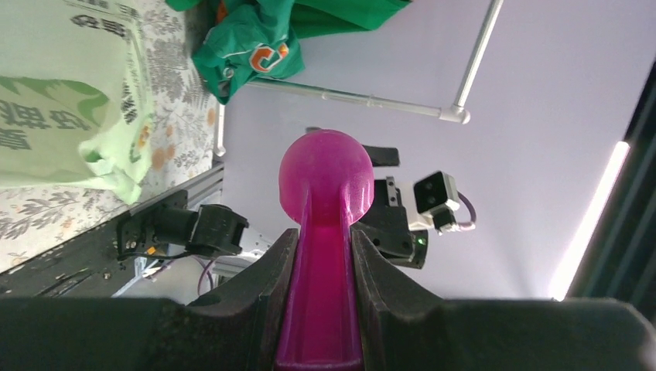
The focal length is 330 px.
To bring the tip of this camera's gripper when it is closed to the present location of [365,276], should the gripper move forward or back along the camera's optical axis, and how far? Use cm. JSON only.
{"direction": "back", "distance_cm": 6.1}

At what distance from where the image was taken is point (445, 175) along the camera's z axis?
1.196 ft

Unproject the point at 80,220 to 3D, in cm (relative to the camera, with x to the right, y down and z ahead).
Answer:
(-30.5, 3.9, 40.3)

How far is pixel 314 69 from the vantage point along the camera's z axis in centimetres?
78.5

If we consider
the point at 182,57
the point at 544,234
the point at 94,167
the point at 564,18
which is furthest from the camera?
the point at 544,234

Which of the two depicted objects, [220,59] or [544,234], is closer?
[220,59]

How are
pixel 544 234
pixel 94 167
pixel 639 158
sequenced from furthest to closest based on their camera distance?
pixel 639 158 → pixel 544 234 → pixel 94 167

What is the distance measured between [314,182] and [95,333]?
0.483 feet

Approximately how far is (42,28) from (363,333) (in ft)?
0.64

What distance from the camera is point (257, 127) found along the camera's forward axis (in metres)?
0.84

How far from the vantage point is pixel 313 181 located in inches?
6.98

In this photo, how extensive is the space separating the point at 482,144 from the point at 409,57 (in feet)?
0.87

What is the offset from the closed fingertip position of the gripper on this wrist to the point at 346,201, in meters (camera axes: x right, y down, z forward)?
(0.011, -0.012, 0.020)

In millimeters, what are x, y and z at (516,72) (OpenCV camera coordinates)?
(416, -261, 734)

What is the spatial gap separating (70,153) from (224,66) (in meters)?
0.52

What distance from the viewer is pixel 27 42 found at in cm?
14.7

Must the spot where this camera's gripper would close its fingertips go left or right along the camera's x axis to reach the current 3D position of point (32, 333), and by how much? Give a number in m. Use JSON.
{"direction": "left", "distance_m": 0.026}

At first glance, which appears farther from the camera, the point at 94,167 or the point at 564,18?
the point at 564,18

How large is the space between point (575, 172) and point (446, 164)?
29.8 centimetres

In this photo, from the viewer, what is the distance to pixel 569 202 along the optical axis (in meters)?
0.80

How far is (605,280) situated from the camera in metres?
2.05

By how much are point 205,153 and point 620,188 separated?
2.69 metres

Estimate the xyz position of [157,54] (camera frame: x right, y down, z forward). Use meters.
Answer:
(-0.261, -0.204, 0.499)

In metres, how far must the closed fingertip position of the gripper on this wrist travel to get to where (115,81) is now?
0.13

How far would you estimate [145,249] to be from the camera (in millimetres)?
539

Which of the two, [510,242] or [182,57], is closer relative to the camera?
[182,57]

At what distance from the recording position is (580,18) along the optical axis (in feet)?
2.27
